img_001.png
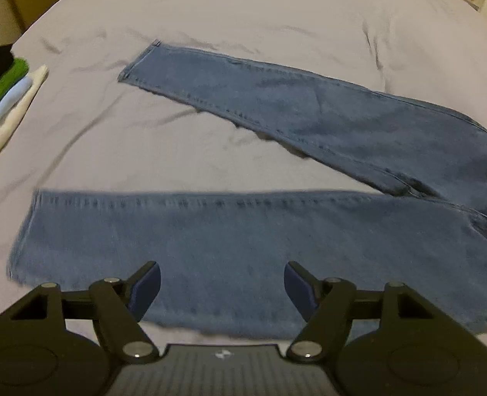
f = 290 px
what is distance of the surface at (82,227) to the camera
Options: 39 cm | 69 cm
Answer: 39 cm
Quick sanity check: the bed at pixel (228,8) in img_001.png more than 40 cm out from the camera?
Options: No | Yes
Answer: Yes
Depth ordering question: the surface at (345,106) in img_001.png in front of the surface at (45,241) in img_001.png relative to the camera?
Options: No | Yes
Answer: No
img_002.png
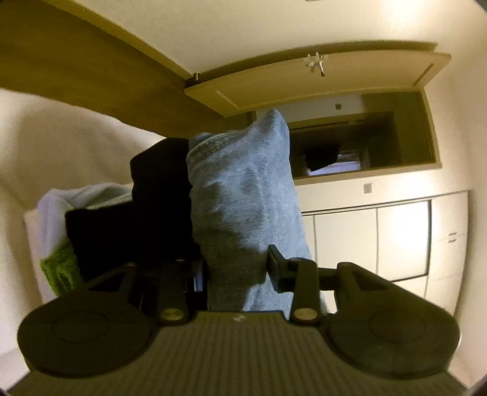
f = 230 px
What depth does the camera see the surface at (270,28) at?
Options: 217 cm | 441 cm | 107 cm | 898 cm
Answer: 107 cm
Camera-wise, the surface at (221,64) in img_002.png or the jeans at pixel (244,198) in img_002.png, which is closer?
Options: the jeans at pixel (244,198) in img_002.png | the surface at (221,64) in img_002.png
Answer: the jeans at pixel (244,198) in img_002.png
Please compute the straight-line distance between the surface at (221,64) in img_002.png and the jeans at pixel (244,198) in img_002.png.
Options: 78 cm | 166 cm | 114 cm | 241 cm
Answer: 166 cm
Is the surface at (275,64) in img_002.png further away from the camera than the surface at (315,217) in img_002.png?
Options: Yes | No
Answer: No
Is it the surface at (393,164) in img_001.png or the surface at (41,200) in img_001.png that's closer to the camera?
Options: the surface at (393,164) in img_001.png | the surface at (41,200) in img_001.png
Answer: the surface at (41,200) in img_001.png
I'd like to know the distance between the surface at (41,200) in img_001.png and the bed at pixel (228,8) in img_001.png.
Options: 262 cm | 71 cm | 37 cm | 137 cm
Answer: 71 cm
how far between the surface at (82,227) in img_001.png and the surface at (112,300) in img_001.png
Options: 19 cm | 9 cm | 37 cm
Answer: 37 cm
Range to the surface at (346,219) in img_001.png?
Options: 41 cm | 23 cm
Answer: 41 cm
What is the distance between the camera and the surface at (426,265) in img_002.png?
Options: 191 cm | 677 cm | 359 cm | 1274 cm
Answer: 191 cm
